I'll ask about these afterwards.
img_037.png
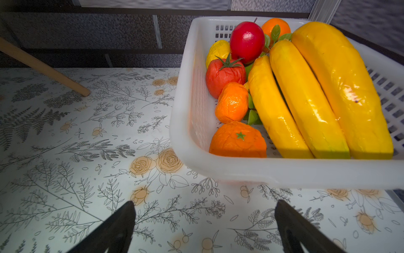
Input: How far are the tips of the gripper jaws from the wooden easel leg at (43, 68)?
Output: About 0.328 meters.
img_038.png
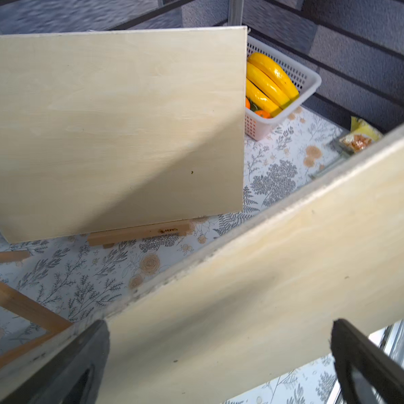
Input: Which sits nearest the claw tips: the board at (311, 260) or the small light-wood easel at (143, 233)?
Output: That's the board.
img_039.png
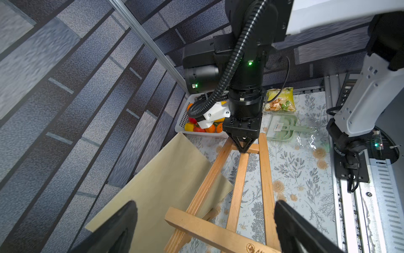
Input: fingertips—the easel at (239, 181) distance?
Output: 0.233 meters.
